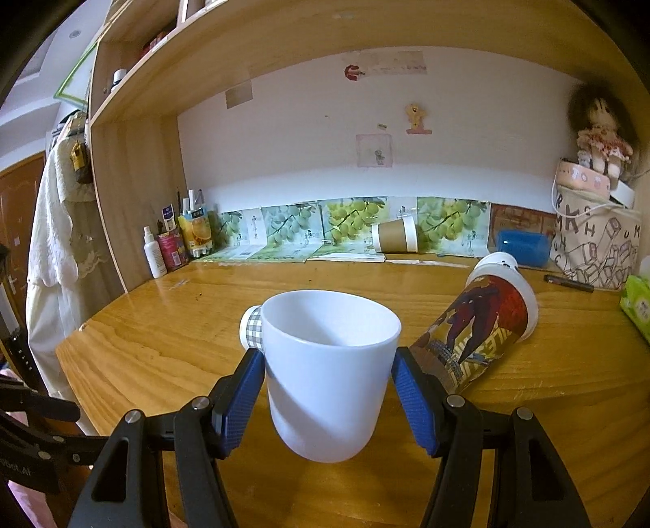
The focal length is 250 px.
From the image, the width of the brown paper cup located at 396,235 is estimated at 8.1 cm.
